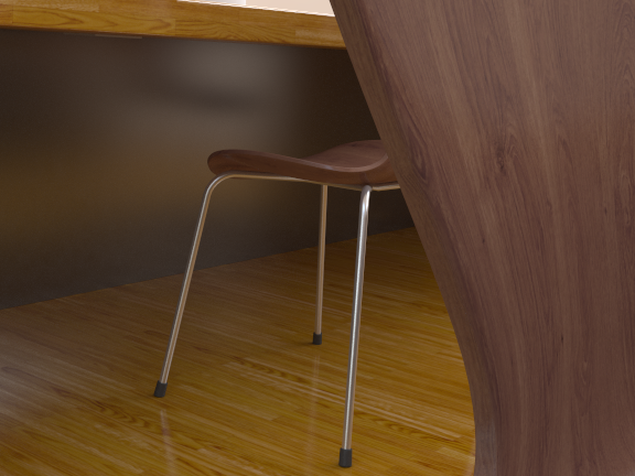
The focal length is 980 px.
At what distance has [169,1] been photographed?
121 centimetres

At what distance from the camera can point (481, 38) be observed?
1.06 feet

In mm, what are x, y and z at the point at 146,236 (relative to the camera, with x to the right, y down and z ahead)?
(-394, -4, 2247)

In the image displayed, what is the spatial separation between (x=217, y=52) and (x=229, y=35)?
1.04m

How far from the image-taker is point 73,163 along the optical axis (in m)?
2.05

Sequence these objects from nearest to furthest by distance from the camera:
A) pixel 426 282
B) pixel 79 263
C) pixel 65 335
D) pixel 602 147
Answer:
1. pixel 602 147
2. pixel 65 335
3. pixel 79 263
4. pixel 426 282

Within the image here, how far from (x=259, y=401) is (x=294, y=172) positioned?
0.39m

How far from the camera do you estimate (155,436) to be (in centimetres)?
139

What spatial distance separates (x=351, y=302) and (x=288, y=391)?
1.99 ft

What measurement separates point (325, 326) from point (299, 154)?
0.78 metres

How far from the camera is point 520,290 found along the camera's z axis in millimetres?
341

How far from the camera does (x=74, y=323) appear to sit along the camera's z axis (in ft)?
6.24

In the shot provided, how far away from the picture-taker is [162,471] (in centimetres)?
128

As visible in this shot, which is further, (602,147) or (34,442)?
(34,442)

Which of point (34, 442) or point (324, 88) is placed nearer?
point (34, 442)

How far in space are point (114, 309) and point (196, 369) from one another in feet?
1.33

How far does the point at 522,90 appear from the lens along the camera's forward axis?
0.35 metres

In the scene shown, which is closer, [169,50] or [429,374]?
[429,374]

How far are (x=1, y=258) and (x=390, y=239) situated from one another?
4.32ft

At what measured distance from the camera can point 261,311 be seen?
2.07 metres

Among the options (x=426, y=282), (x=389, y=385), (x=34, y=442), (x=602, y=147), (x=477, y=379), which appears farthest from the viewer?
(x=426, y=282)

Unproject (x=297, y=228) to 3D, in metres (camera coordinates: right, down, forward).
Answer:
(-0.06, -0.03, 2.70)

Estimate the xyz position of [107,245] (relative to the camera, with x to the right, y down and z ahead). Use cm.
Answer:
(-46, 2, 216)
